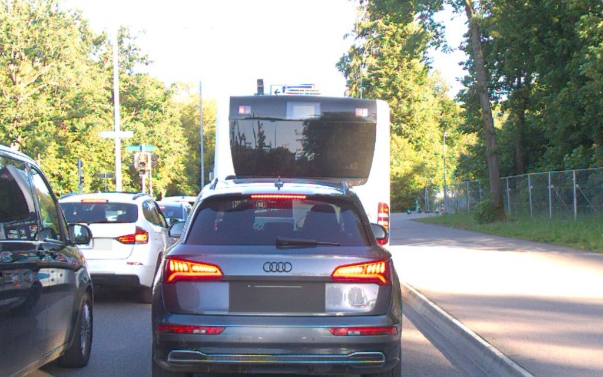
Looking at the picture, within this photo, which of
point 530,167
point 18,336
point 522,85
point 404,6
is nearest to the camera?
point 18,336

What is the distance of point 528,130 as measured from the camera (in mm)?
52806

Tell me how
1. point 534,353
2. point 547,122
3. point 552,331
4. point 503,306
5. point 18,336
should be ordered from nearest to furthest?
point 18,336, point 534,353, point 552,331, point 503,306, point 547,122

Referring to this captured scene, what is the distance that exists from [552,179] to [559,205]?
112 cm

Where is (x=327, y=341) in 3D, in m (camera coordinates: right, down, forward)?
(0.18, 0.98, 6.41)

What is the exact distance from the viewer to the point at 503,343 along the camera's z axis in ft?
29.1

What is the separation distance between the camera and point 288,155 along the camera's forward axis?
13.3 meters

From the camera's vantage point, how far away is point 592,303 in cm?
1172

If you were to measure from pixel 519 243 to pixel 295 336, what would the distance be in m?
19.3

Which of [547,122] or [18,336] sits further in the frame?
[547,122]

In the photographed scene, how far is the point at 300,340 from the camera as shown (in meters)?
6.46

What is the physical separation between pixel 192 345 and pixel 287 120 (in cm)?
712

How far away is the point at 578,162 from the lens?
36.4 meters

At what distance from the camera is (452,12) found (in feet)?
135

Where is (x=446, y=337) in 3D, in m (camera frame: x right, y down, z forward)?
(1.61, 1.58, 10.54)

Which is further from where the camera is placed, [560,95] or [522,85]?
[522,85]

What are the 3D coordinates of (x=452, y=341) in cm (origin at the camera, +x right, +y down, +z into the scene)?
(163, 157, 1023)

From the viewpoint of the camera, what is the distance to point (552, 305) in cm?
1157

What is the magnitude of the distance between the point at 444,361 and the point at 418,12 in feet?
97.7

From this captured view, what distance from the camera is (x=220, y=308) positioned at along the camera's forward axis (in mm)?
6467

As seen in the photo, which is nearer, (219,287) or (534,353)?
(219,287)

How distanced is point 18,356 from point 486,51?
4443cm

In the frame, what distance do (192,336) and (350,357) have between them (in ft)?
3.54
